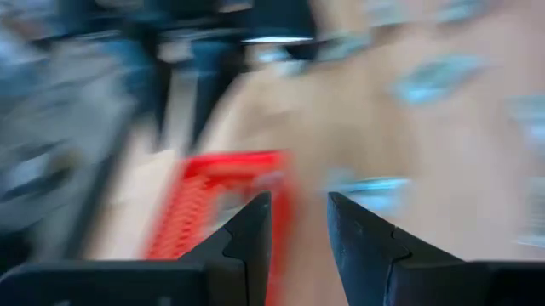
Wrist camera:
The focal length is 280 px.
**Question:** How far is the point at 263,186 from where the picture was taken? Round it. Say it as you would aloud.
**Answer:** twenty-five centimetres

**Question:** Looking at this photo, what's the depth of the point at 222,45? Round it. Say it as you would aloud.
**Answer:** sixteen centimetres

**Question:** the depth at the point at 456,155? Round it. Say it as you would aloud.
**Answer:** twenty centimetres

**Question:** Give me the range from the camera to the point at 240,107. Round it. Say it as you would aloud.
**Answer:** thirty-six centimetres

